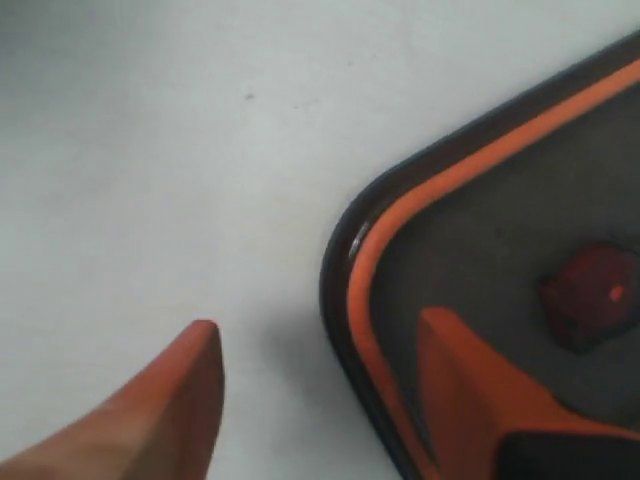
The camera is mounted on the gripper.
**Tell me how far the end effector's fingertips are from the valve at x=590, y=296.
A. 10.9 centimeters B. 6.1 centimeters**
A

